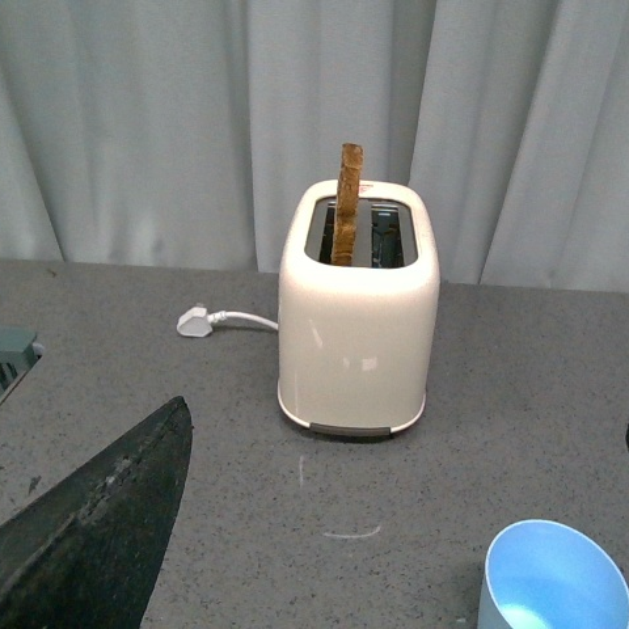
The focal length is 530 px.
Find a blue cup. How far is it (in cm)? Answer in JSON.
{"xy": [548, 579], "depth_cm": 32.9}
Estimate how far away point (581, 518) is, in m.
0.409
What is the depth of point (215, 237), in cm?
69.0
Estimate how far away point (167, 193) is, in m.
0.658
